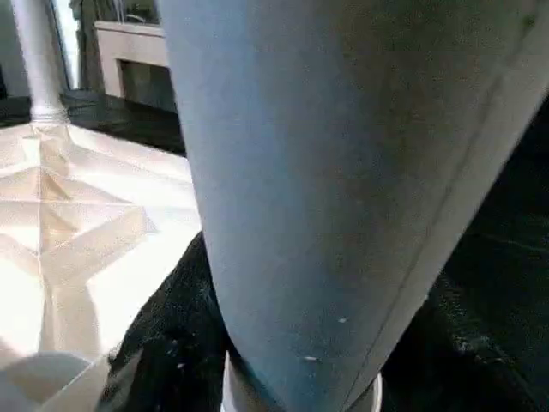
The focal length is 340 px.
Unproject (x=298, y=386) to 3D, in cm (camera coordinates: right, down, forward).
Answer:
(0.5, 4.0, 7.6)

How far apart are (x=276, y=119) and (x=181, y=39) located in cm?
1.6

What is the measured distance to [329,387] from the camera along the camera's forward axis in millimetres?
76

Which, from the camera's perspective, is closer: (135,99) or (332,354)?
(332,354)

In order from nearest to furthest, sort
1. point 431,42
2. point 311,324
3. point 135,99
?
point 431,42
point 311,324
point 135,99

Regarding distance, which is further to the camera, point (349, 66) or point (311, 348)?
point (311, 348)

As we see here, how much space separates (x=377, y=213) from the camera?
4.6cm

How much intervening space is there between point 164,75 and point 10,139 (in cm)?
47.9

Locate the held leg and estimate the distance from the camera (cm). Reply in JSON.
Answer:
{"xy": [343, 188], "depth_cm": 4.4}

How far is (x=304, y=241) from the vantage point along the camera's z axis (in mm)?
50

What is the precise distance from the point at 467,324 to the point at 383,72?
0.059 metres

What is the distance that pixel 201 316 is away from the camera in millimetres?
72

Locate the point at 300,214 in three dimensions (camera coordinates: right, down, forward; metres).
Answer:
(0.004, 0.001, 0.047)

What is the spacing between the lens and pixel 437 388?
69 mm

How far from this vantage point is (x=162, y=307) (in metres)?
0.071

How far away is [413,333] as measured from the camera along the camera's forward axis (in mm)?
76

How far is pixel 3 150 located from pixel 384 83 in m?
0.612

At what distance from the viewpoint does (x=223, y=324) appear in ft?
0.255
